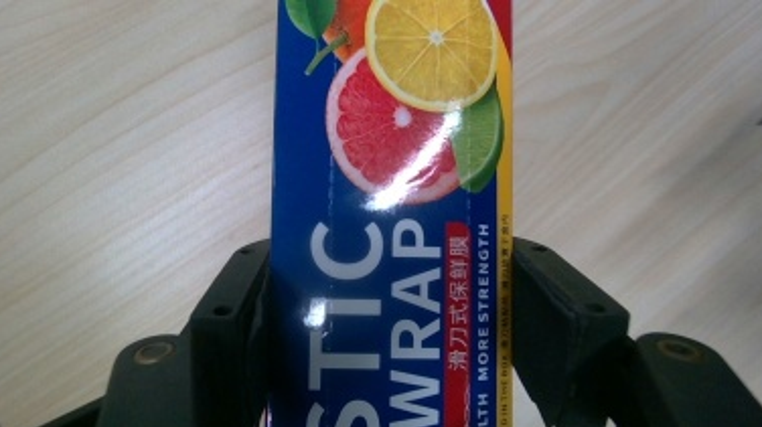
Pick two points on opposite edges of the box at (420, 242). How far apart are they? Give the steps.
Real span: about 4.9 cm
Opposite edges: (272, 242), (511, 242)
Span in pixels = 511 - 272 = 239 px
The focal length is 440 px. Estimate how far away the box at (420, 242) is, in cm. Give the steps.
Distance from the camera = focal length * real span / span in pixels = 440 * 4.9 / 239 = 9.0 cm
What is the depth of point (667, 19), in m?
0.256
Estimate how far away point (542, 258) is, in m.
0.090
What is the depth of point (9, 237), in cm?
19.7
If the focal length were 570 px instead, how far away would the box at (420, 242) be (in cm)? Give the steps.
Distance from the camera = focal length * real span / span in pixels = 570 * 4.9 / 239 = 11.7 cm
